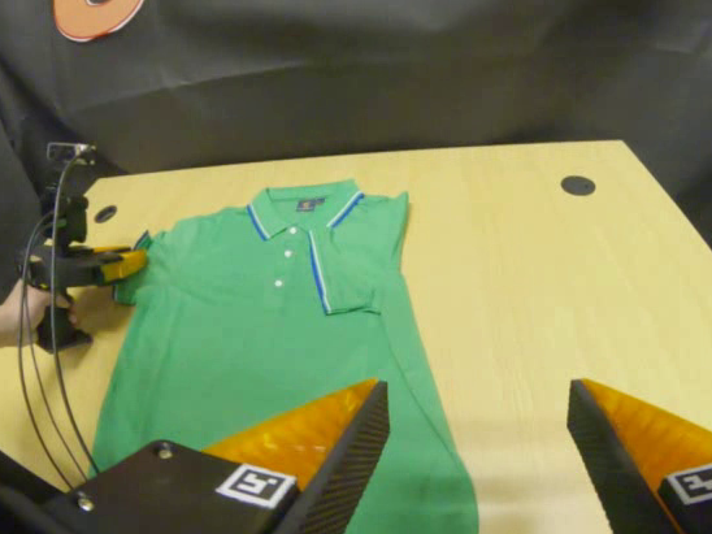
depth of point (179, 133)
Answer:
0.742m.
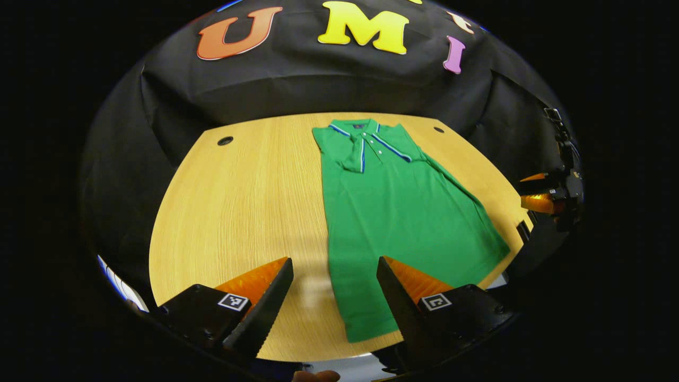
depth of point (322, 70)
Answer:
0.431m.
